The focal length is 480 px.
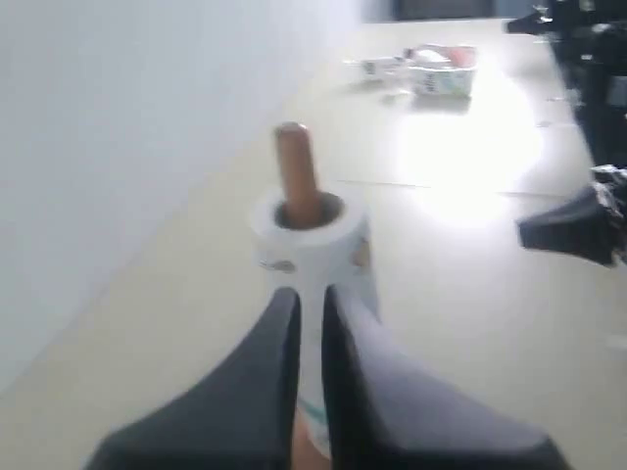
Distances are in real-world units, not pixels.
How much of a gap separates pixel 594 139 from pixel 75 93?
96.9 centimetres

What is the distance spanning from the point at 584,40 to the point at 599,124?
0.575 feet

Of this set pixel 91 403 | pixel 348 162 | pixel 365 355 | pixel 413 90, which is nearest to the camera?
pixel 365 355

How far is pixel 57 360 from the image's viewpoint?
23.98 inches

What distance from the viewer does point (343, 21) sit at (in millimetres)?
1672

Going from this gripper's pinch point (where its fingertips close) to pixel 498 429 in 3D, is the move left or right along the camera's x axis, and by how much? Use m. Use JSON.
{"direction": "right", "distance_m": 0.021}

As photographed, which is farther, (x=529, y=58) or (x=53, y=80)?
(x=529, y=58)

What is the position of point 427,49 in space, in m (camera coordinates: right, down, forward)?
(0.325, -0.460, 1.360)

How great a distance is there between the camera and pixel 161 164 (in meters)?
0.80

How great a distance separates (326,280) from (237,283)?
16.12 inches

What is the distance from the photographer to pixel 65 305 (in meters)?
0.64

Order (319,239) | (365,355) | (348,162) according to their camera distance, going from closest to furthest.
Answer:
(365,355) → (319,239) → (348,162)

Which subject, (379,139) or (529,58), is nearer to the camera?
(379,139)

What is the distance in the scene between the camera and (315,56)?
1.45 metres

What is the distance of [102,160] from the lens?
0.68 metres

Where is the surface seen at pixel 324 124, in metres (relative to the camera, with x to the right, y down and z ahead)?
(0.032, -0.214, 1.167)

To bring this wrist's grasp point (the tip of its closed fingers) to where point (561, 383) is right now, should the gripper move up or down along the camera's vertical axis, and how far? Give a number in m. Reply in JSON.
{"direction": "down", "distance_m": 0.142}

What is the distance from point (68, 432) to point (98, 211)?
0.29 m

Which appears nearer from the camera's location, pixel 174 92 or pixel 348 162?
pixel 174 92

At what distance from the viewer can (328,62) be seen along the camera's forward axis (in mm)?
1565

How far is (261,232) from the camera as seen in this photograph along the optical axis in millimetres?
319

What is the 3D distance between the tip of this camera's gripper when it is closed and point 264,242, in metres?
0.20

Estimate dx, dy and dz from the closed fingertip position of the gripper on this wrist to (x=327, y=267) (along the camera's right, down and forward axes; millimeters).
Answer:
(9, 3, 186)

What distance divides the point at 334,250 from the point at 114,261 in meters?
0.52

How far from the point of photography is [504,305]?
1.963 feet

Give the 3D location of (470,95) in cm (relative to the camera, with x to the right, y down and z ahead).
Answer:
(39.8, -29.5, 121.4)

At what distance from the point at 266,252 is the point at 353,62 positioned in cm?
133.6
